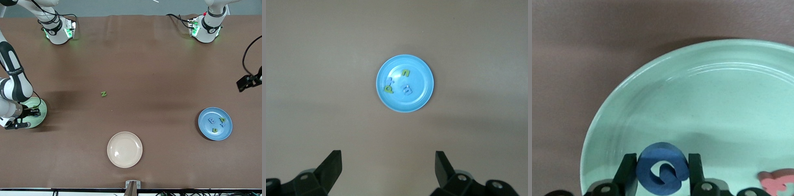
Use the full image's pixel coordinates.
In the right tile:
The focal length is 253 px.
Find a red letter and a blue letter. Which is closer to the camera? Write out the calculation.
Red letter: pixel (785, 189), depth: about 17.4 cm
Blue letter: pixel (662, 171), depth: about 14.8 cm
Depths: 14.8 < 17.4
Answer: blue letter
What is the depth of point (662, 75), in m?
0.157
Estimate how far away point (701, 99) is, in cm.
16.8
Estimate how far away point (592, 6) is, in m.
0.162
